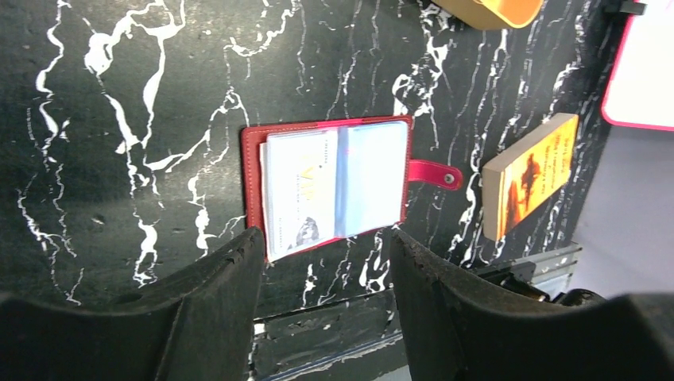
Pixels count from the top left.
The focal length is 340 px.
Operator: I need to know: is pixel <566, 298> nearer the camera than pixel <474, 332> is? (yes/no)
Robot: No.
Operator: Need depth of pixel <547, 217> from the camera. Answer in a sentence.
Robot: In camera coordinates, pixel <547, 217> has a depth of 55.5 centimetres.
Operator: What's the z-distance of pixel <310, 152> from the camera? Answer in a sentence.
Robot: The depth at pixel <310, 152> is 25.3 centimetres.
